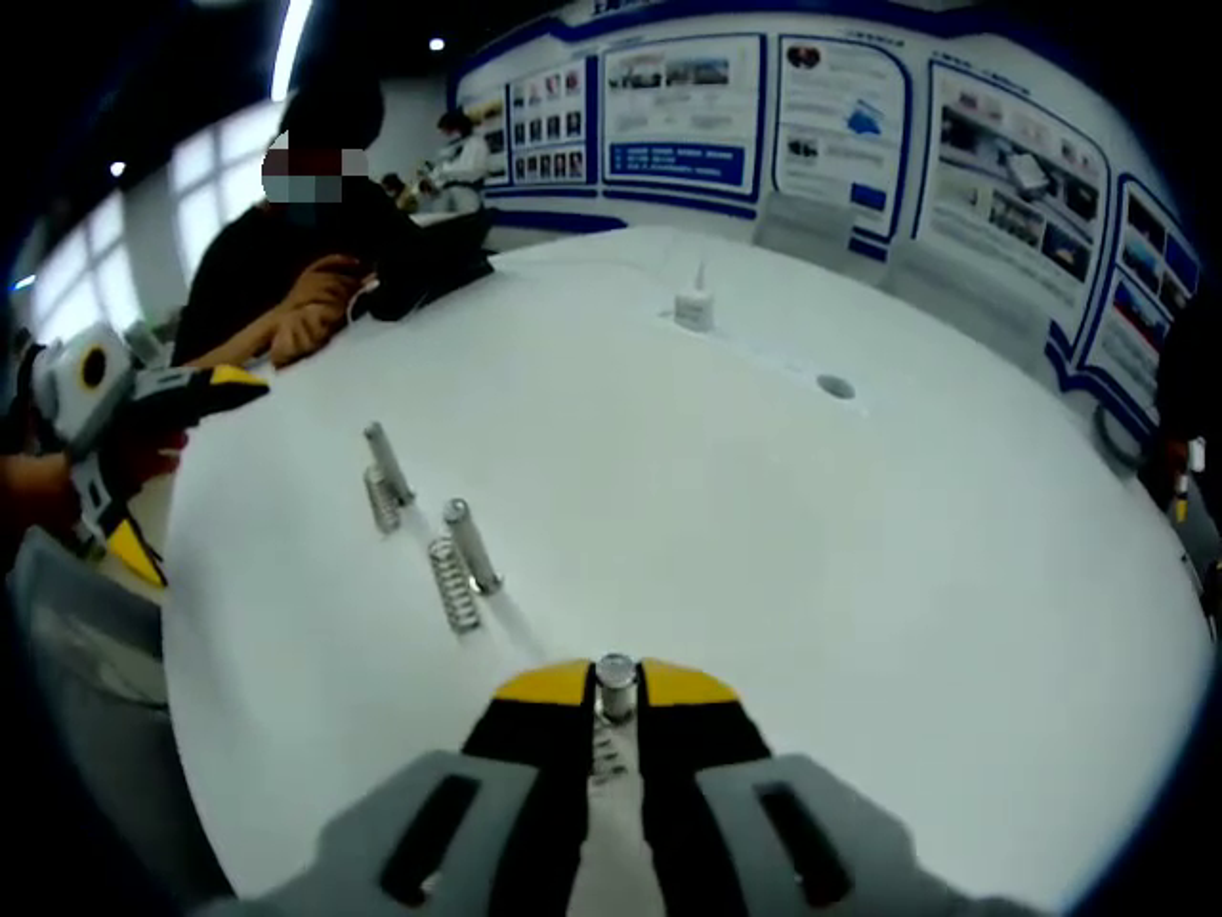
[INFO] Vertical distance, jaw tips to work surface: 4.2 cm
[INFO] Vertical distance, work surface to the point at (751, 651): 0.0 cm
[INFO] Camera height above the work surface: 17.3 cm
